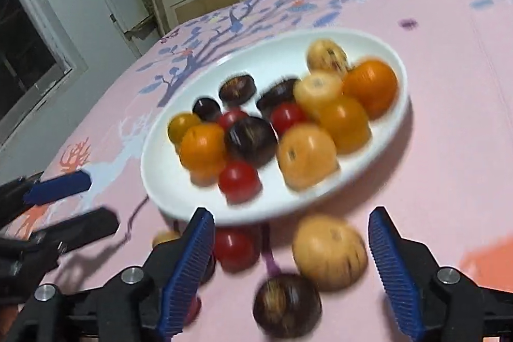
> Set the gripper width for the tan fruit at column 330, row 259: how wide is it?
3.9 centimetres
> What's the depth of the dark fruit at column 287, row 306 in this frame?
15.4 centimetres
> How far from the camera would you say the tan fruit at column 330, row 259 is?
15.6 centimetres
